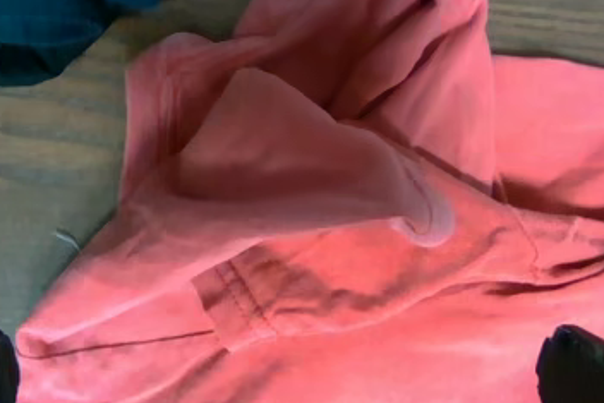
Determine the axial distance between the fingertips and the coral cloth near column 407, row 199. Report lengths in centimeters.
About 8.4 centimeters
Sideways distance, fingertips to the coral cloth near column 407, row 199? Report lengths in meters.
0.041 meters to the right
